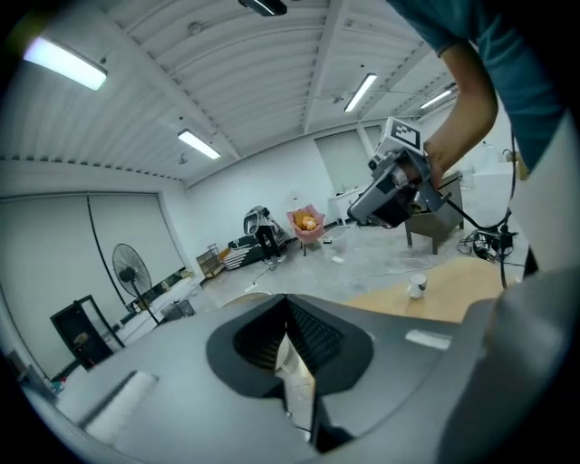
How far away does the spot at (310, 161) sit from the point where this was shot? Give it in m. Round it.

3.66 metres.

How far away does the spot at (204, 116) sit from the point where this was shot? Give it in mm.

1587 millimetres.

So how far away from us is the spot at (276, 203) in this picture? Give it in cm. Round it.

379 centimetres.

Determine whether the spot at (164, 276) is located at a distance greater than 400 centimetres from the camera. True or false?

False.

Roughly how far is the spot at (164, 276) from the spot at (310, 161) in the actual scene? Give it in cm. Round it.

462 centimetres.

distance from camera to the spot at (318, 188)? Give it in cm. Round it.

378 centimetres.

